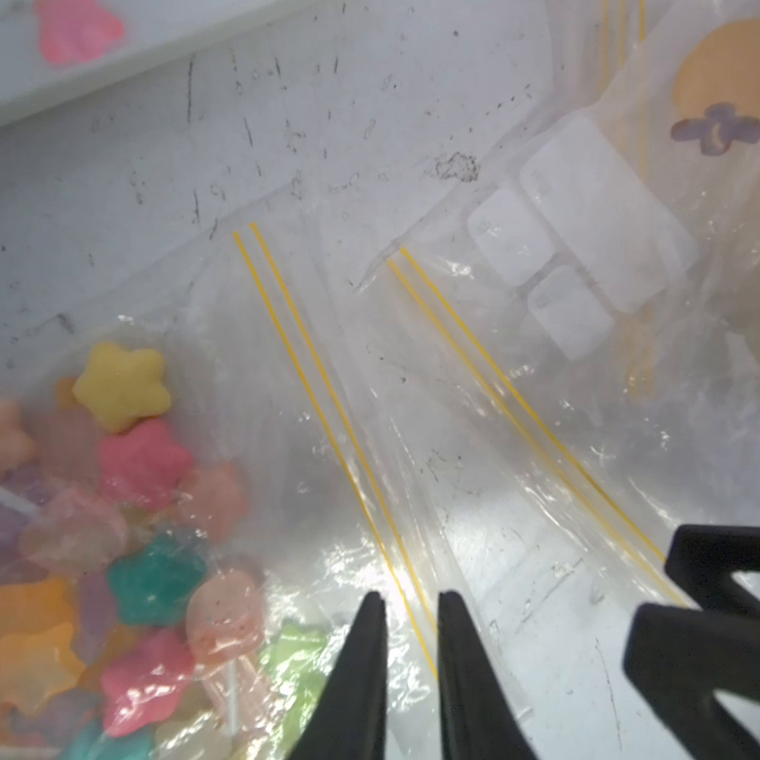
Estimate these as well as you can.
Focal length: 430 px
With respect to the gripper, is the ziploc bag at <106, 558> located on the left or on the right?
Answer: left
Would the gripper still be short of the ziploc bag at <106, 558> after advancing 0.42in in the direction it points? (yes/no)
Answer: yes
